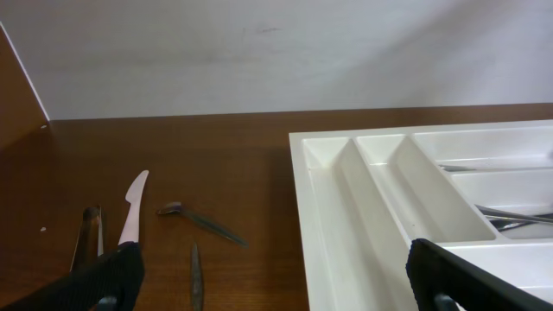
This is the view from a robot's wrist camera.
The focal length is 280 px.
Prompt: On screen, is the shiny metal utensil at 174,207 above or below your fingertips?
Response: above

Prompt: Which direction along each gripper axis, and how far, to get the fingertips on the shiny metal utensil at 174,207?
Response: 13.4 cm to the left; 14.7 cm down; 22.5 cm forward

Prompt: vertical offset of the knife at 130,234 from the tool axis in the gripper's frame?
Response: 15.4 cm down

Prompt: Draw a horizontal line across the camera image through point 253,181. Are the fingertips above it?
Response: no

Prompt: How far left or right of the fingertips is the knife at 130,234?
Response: 17.3 cm to the left

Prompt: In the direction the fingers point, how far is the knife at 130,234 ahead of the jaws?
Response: about 18.2 cm

